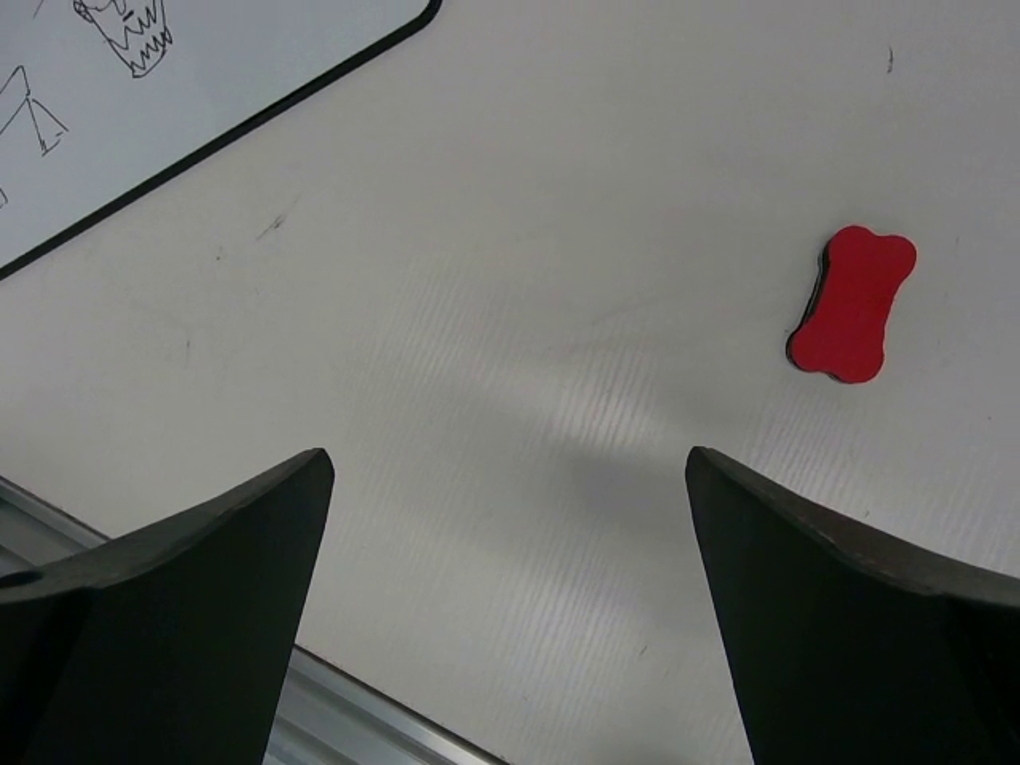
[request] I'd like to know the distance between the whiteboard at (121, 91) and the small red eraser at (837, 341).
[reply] about 48.4 cm
